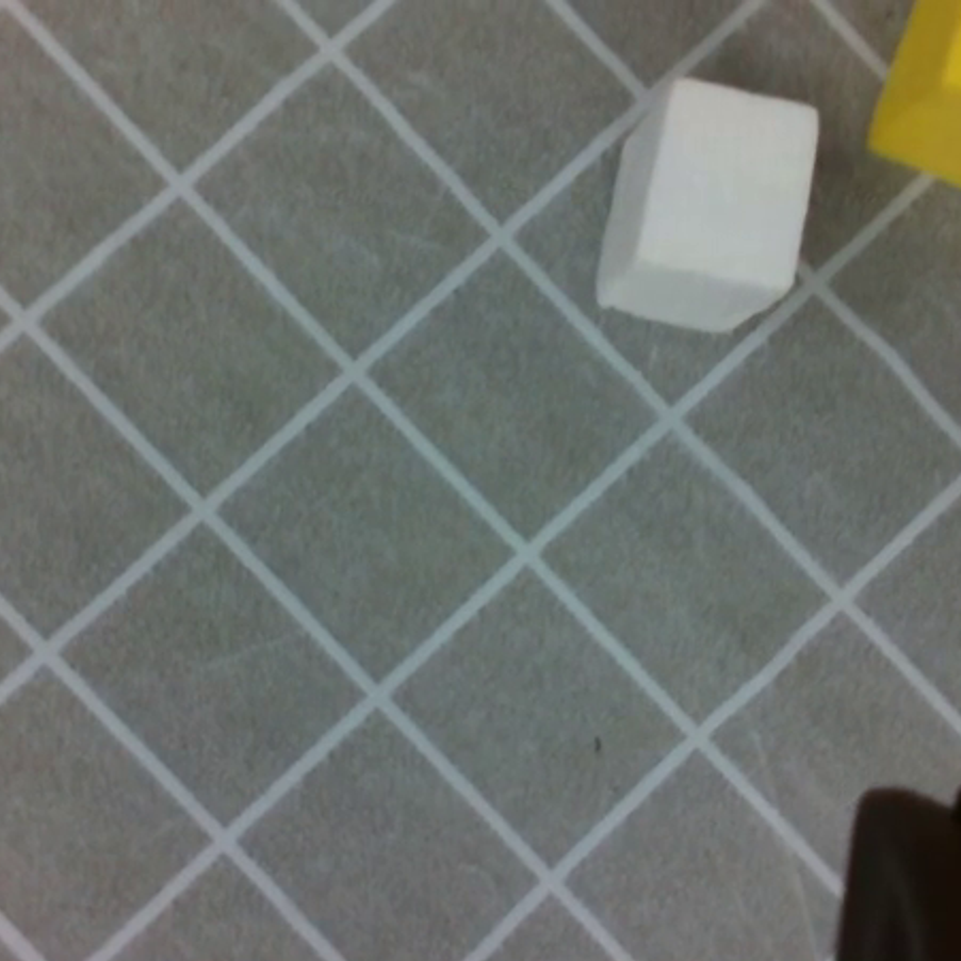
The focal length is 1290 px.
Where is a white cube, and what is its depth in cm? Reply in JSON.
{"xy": [708, 203], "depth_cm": 21.4}
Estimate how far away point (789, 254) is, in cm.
21.5
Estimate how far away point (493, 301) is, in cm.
24.7
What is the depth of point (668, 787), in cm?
24.5
